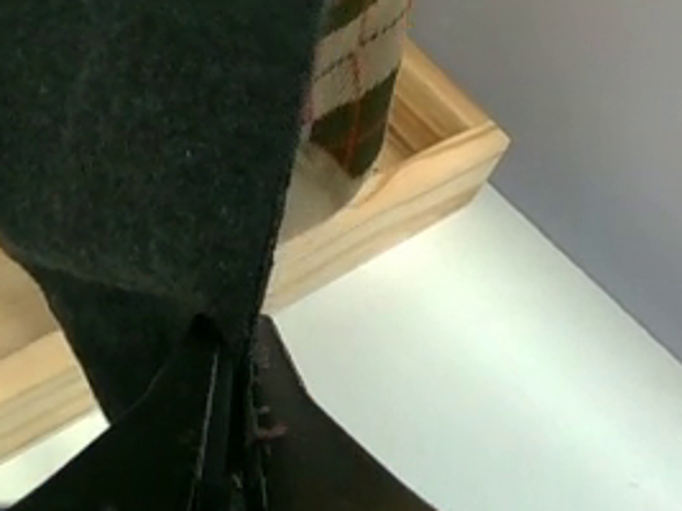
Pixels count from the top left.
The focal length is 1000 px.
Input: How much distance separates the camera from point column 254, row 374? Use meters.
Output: 0.118
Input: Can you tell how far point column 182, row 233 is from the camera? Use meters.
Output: 0.132
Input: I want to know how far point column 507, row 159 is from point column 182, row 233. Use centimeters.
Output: 49.7
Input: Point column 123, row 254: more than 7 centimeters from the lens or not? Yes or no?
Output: Yes.
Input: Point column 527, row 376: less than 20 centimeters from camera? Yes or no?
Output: No.
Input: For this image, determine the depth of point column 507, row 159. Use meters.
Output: 0.611
